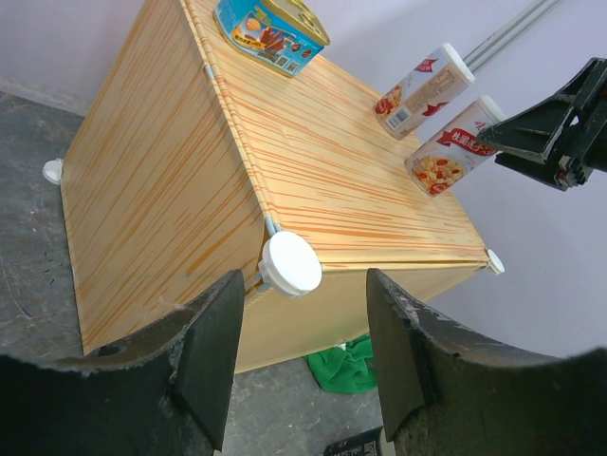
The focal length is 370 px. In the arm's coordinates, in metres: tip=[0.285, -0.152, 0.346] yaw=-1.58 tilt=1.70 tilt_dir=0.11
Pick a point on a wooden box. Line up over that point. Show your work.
Wooden box: at (199, 142)
Where the gripper would land: (251, 315)
Gap right in the image ≈ -0.047 m
Gap up in the image ≈ 0.136 m
Image right, in the arm's axes = (cos(yaw), sin(yaw)) = (cos(-1.58), sin(-1.58)) = (-0.009, -1.000)
Image up, in the arm's axes = (-sin(yaw), cos(yaw)) = (1.000, -0.009)
Move = gap right × image right + gap up × image up = -0.047 × (-0.009, -1.000) + 0.136 × (1.000, -0.009) = (0.136, 0.046) m
New position = tip + move = (0.285, -0.152) + (0.136, 0.046) = (0.421, -0.106) m
Distance to move = √(0.136² + 0.046²) = 0.144 m
Lined up to begin with (within 0.02 m)? 0.144 ≥ 0.02, so no
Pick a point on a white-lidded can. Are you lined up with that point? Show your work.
White-lidded can: at (441, 76)
Where the gripper would land: (251, 315)
Gap right in the image ≈ 0.159 m
Gap up in the image ≈ 0.372 m
Image right, in the arm's axes = (cos(yaw), sin(yaw)) = (cos(-1.58), sin(-1.58)) = (-0.009, -1.000)
Image up, in the arm's axes = (-sin(yaw), cos(yaw)) = (1.000, -0.009)
Move = gap right × image right + gap up × image up = 0.159 × (-0.009, -1.000) + 0.372 × (1.000, -0.009) = (0.371, -0.162) m
New position = tip + move = (0.285, -0.152) + (0.371, -0.162) = (0.656, -0.314) m
Distance to move = √(0.371² + (-0.162)²) = 0.405 m
Lined up (within 0.02 m)? 0.405 ≥ 0.02, so no
